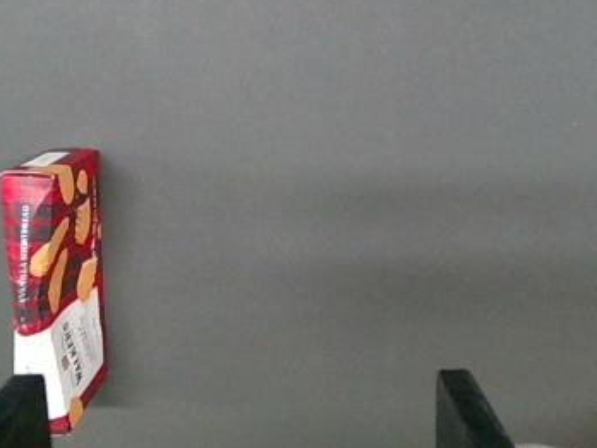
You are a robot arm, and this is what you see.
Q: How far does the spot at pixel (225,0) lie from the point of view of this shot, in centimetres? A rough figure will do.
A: About 51cm
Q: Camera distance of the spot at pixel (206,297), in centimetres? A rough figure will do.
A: About 57cm
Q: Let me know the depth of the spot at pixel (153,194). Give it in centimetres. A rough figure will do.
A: About 55cm
